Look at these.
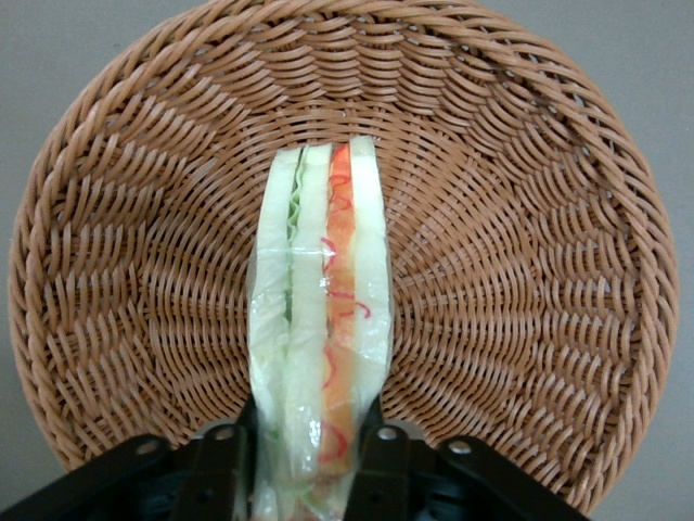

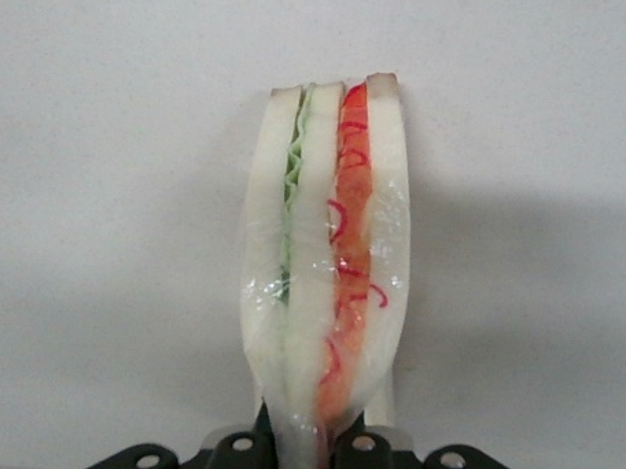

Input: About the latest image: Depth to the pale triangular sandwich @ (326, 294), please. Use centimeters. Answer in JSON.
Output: {"result_cm": 14.5}
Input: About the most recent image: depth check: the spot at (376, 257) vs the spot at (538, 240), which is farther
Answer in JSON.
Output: {"result": "spot at (538, 240)"}
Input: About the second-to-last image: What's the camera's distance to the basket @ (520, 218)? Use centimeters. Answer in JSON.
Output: {"result_cm": 21.7}
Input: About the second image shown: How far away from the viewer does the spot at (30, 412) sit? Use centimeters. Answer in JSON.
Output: {"result_cm": 25.2}
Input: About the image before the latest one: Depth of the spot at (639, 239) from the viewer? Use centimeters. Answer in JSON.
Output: {"result_cm": 17.2}
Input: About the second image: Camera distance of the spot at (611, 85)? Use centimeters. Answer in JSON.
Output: {"result_cm": 19.2}
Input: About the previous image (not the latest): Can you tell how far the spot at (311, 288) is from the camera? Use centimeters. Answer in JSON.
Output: {"result_cm": 14.6}
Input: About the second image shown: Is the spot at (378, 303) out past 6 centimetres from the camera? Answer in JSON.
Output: {"result": true}
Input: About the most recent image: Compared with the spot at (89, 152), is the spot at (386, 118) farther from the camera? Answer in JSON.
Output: {"result": false}
